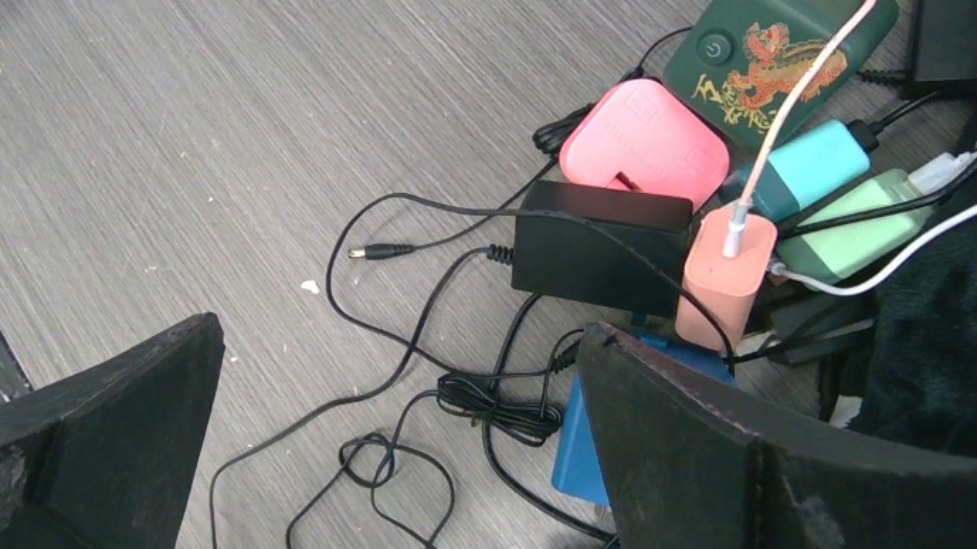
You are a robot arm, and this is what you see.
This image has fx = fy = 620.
Prompt: Always grabbing the rightmost remaining item in view, which of the dark green block seen at (782, 4) or the blue power strip seen at (577, 480) gets picked second?
Response: the blue power strip

Prompt: Suppose the dark green block seen at (782, 4) gets flicked horizontally so it leaves the picture as soon as possible. Does it go left or right?
Response: right

Prompt: If the camera wanted to lean toward the black adapter seen at (957, 14), which way would it lean, right or left?
Response: right

Prompt: If the black adapter seen at (957, 14) were in the middle of the frame, which direction, right or left, would the camera turn to put the blue power strip seen at (577, 480) there instead?
Response: left

